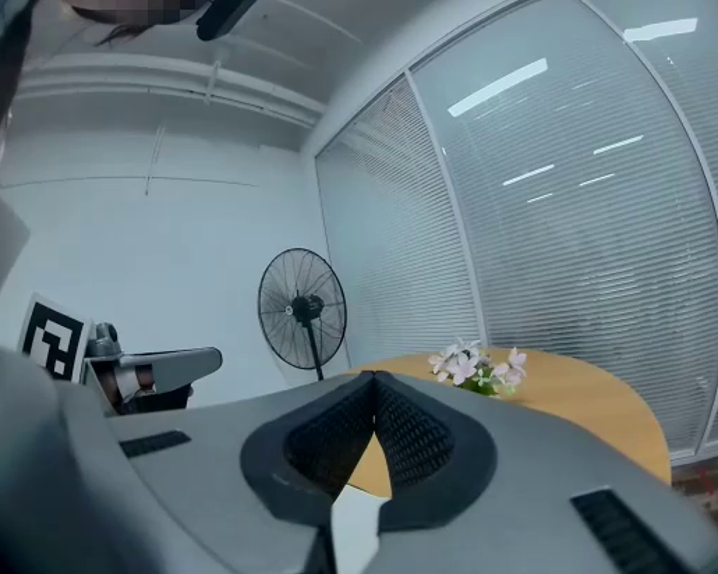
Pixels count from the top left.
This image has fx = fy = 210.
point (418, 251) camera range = 1.07 m.
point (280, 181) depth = 1.72 m.
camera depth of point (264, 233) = 1.58 m.
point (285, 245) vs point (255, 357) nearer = Point (255, 357).
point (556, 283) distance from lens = 0.62 m.
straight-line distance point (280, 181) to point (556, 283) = 2.07 m.
